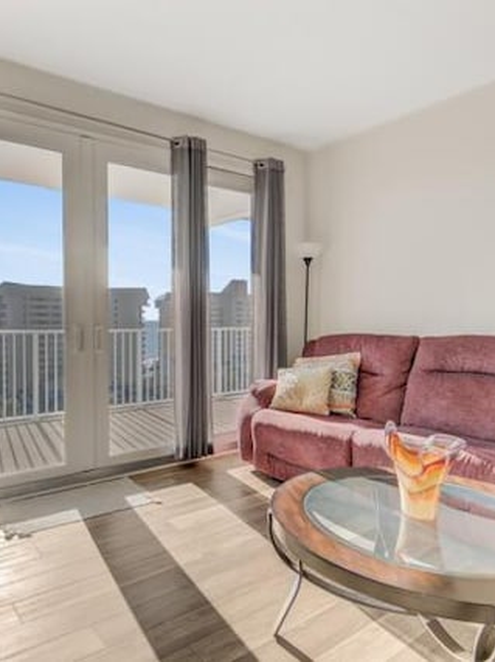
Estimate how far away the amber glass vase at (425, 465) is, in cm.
153.4
